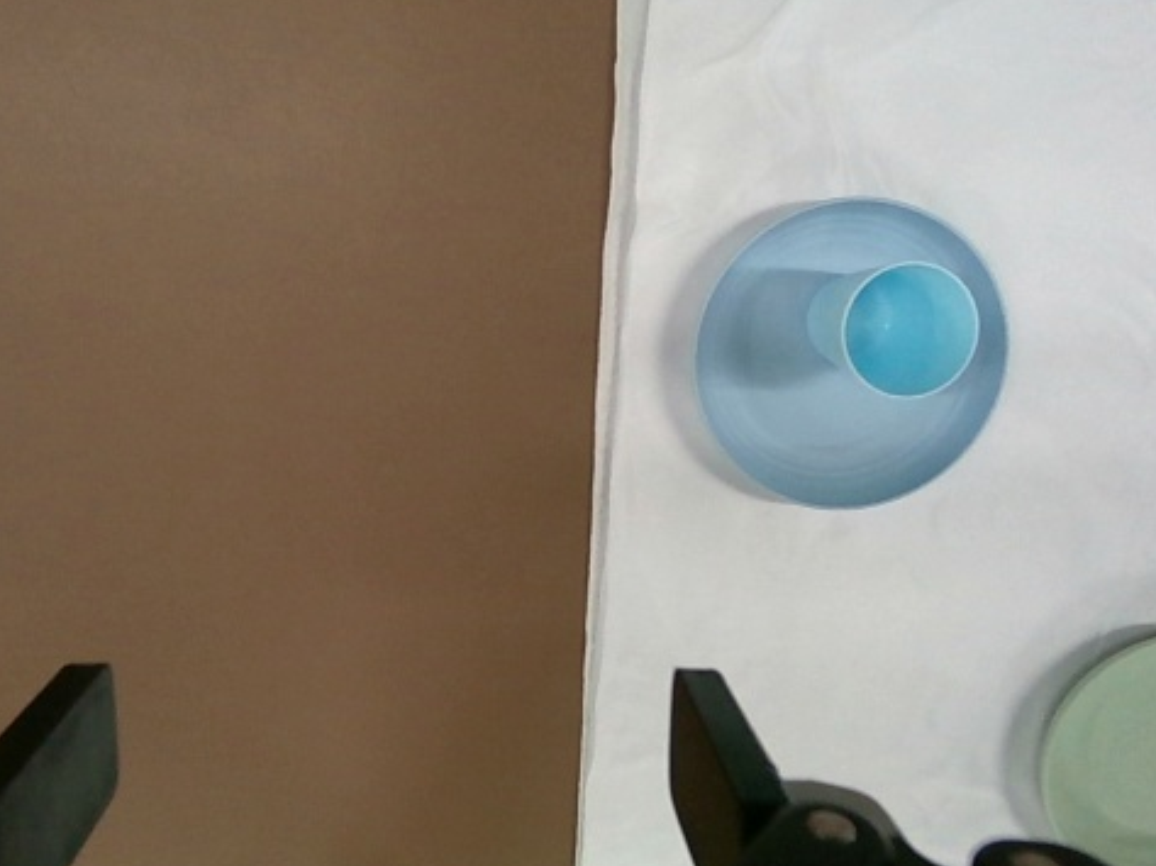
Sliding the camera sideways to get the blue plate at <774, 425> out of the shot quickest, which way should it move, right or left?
left
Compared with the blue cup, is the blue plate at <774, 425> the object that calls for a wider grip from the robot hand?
yes
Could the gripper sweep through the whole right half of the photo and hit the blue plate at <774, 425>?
yes
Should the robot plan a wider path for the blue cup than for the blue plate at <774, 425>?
no
